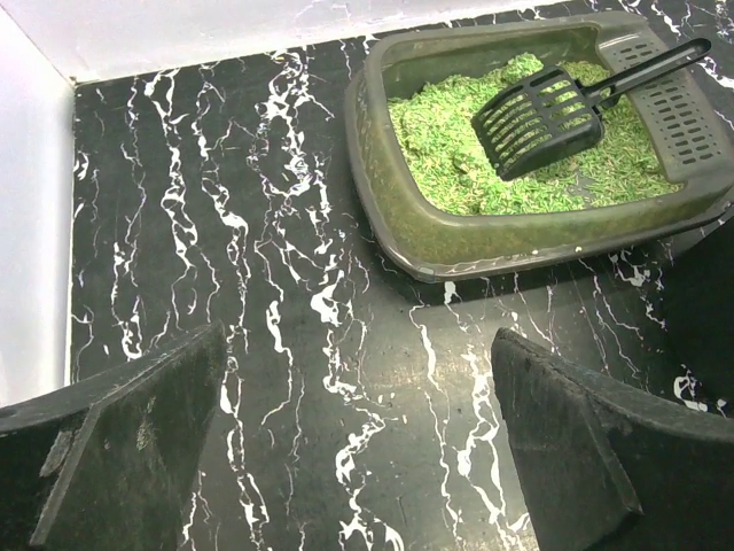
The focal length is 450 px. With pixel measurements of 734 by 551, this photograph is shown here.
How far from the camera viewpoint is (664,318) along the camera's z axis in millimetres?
437

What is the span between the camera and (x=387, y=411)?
41.4cm

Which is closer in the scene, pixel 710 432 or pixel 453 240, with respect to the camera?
pixel 710 432

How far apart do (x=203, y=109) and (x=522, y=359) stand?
0.530 m

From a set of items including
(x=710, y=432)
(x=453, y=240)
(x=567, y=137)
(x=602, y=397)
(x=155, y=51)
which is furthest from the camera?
(x=155, y=51)

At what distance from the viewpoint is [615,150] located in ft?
1.552

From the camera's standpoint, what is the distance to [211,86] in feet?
1.812

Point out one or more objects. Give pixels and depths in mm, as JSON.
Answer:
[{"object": "black slotted scoop", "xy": [538, 121], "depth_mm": 446}]

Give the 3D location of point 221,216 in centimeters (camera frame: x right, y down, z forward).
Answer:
(-14.9, -6.7, 49.0)

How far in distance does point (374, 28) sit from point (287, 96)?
0.501 feet

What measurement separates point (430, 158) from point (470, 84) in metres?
0.118

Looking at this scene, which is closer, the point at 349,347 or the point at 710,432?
the point at 710,432

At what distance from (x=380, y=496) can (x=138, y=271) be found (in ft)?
1.078

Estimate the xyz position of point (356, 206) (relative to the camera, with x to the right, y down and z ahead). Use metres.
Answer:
(-0.003, -0.078, 0.489)

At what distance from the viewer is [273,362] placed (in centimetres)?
43.4

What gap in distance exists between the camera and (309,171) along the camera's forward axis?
19.94 inches

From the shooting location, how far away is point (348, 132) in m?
0.446

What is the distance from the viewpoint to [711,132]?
407 millimetres
